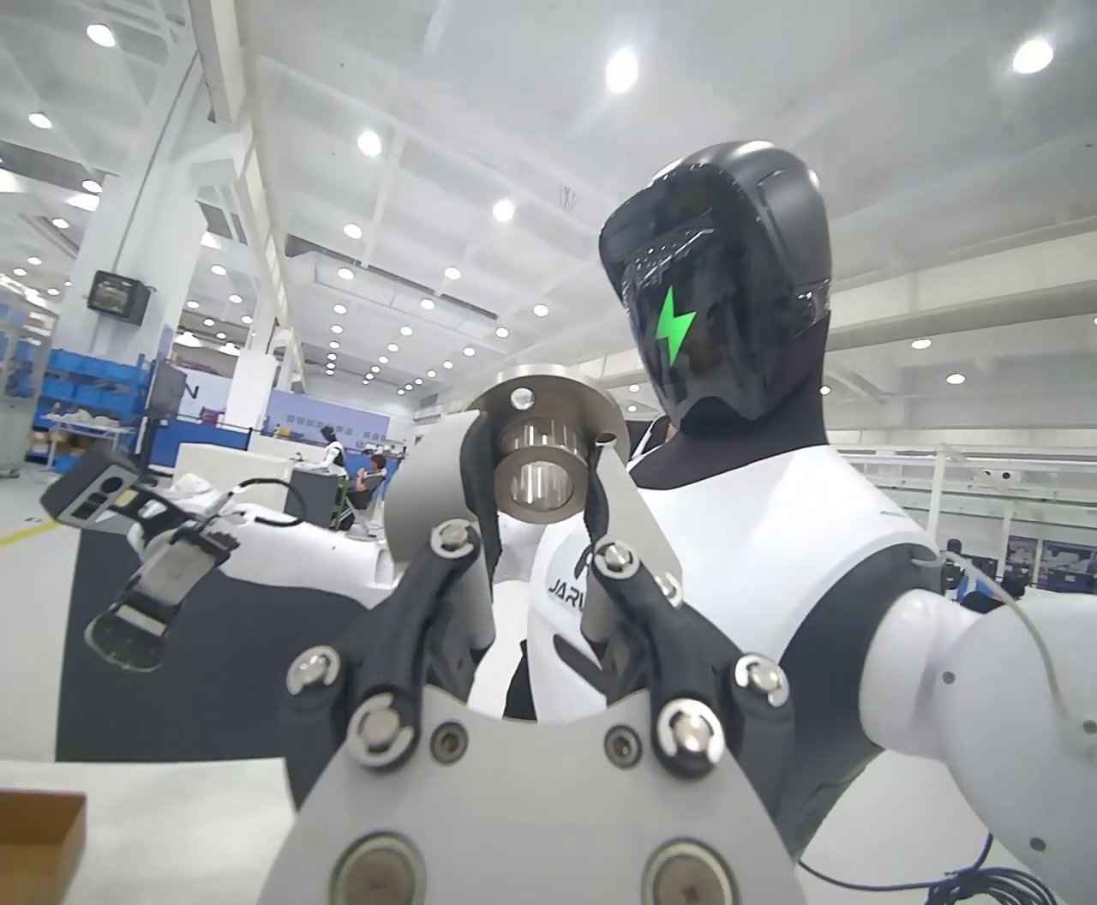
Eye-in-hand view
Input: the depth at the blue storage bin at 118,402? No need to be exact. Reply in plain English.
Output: 413cm or so.
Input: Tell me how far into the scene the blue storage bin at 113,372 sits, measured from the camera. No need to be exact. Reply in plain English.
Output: That's 401cm.
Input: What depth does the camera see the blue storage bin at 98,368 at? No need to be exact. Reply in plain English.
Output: Estimated at 394cm.
